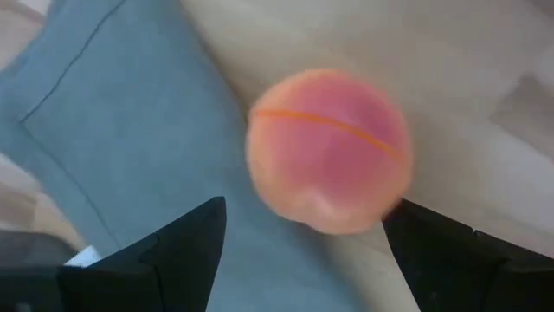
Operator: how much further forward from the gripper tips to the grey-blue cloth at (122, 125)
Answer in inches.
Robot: 0.8 in.
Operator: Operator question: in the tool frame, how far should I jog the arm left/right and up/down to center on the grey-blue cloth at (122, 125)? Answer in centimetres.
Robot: 7.7 cm to the left and 2.6 cm up.
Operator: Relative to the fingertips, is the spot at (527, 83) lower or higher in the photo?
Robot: Higher.
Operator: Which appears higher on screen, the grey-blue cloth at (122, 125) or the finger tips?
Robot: The grey-blue cloth at (122, 125).
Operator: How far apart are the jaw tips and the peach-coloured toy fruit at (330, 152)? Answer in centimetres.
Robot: 3.3 cm.
